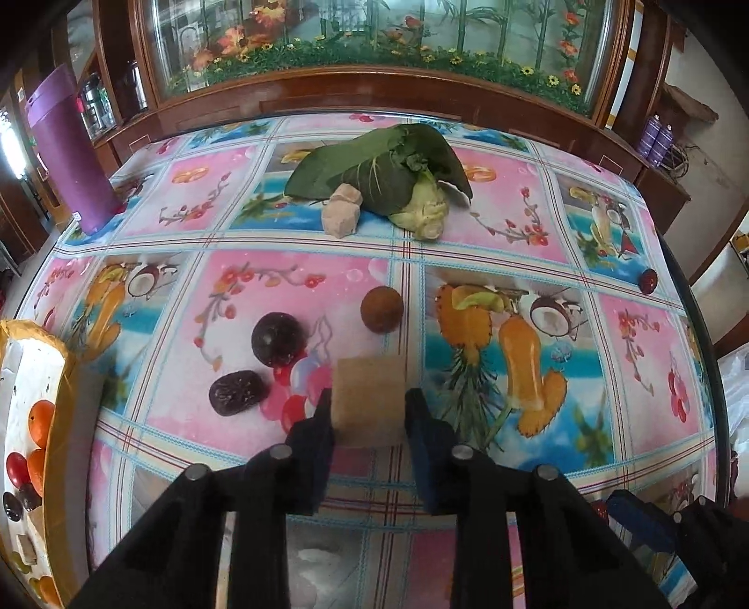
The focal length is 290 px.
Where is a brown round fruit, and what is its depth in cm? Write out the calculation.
Position in the image: (382, 309)
Edges: (382, 285), (382, 334)
Span in the image = 334 - 285 = 49 px
True span ≈ 2.5 cm
Depth = focal length · true span / span in the image = 290 · 2.5 / 49 = 14.8 cm
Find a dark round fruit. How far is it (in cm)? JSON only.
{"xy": [277, 338], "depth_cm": 12.4}
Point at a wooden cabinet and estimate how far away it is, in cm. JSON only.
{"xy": [375, 94], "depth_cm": 74.5}
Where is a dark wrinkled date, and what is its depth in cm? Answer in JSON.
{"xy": [238, 391], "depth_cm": 11.6}
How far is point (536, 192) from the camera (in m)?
0.218
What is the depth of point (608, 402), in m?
0.127
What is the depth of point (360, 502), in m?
0.105
